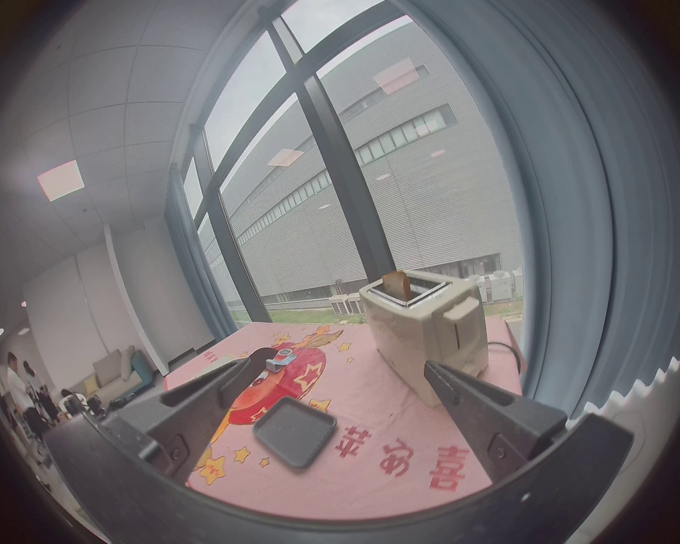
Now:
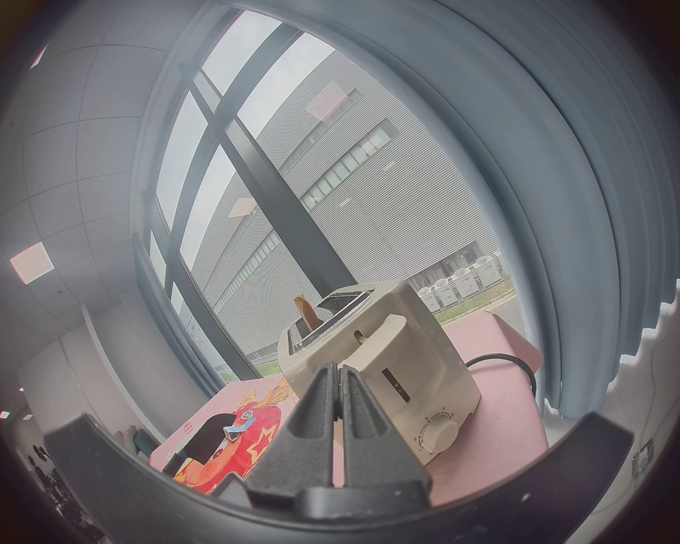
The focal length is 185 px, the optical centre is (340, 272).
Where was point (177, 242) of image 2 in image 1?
[220, 180]
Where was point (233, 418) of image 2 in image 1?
[274, 353]
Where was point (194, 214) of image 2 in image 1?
[247, 157]
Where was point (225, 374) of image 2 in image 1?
[235, 312]
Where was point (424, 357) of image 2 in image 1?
[473, 328]
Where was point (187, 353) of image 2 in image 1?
[204, 285]
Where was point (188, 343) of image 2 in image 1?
[207, 276]
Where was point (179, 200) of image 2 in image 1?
[232, 140]
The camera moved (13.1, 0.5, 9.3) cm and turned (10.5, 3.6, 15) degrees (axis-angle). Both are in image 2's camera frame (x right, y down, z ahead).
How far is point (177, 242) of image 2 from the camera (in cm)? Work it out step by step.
In image 1: (220, 180)
Lens distortion: too large to triangulate
Depth by eye ≈ 129.3 cm
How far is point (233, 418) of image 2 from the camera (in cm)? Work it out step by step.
In image 1: (274, 353)
Lens distortion: too large to triangulate
Depth by eye ≈ 36.3 cm
